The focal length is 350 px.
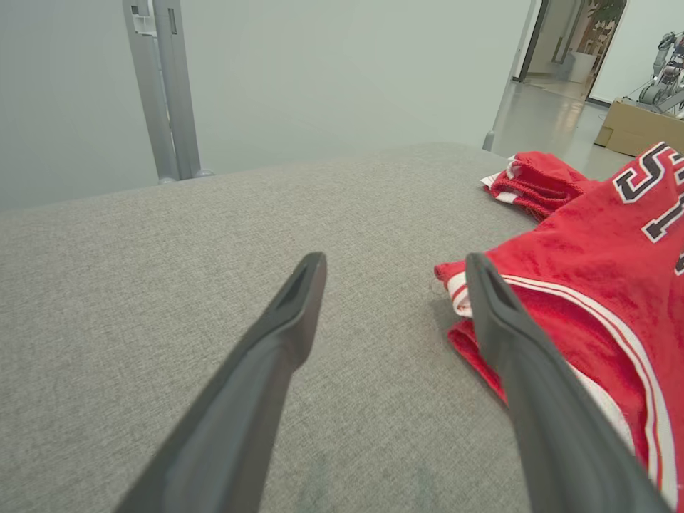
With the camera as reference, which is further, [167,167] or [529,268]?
[167,167]

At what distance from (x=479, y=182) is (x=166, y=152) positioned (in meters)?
0.526

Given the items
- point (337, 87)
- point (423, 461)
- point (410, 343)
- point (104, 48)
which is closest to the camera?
point (423, 461)

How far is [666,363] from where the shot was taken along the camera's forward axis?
7.05 inches

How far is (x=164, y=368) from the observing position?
0.621 ft

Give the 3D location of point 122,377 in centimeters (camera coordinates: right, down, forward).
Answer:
(-10.7, 6.0, 18.3)

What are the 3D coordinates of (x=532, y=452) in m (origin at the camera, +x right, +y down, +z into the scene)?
(0.035, 0.037, 0.061)

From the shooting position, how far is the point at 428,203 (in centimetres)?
36.5

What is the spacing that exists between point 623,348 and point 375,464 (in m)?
0.151

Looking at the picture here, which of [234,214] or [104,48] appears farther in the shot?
[104,48]

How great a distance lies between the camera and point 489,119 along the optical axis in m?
1.102

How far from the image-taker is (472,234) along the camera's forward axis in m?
0.322

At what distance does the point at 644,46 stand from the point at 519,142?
214.9 cm

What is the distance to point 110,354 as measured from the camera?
0.194 meters

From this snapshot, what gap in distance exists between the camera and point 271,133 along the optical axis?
0.720m

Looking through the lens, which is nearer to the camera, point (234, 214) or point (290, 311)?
point (290, 311)

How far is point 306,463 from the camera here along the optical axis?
158 millimetres

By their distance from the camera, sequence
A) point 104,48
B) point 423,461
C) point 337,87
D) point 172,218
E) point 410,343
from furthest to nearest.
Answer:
point 337,87 > point 104,48 > point 172,218 > point 410,343 > point 423,461

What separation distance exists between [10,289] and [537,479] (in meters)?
0.290

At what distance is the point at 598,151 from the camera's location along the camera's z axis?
74.23 inches

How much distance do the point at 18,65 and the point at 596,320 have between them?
69.1 cm

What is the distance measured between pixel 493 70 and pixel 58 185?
109.5 centimetres

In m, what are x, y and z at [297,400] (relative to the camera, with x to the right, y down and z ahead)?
(-0.021, 0.072, 0.180)
